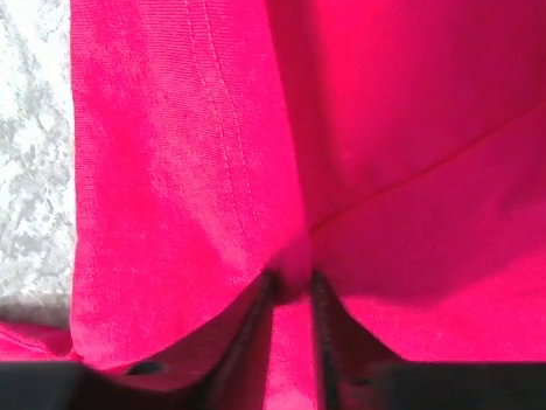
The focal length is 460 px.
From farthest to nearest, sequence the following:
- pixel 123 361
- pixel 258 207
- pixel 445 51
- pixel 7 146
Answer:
pixel 123 361
pixel 7 146
pixel 258 207
pixel 445 51

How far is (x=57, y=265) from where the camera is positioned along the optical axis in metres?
0.18

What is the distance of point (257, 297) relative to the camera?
0.394 feet

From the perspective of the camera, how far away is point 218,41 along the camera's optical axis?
120 mm

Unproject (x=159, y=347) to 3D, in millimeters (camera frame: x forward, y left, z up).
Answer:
(176, 43, -54)

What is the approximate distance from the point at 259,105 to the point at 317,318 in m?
0.06

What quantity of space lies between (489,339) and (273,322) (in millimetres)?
70

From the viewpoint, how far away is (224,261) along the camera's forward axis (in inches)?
5.98

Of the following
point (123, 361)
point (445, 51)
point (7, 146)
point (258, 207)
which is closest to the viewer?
point (445, 51)

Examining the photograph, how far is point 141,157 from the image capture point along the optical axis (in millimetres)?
143

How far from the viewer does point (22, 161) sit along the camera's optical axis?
0.527 feet

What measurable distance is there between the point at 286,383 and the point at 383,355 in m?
0.10

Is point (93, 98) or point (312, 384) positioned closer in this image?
point (93, 98)

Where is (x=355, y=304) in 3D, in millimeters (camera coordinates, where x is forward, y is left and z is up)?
(144, -26, -32)

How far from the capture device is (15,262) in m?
0.18

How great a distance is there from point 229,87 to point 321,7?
3.1cm

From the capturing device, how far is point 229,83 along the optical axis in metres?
0.12

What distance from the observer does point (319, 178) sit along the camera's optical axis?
0.13 meters

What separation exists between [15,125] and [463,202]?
0.14 m

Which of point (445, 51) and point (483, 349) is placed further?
point (483, 349)

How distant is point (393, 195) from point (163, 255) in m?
0.08

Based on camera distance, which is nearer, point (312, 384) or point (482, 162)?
point (482, 162)

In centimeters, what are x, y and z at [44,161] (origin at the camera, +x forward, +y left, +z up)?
(15.8, 7.5, 1.4)
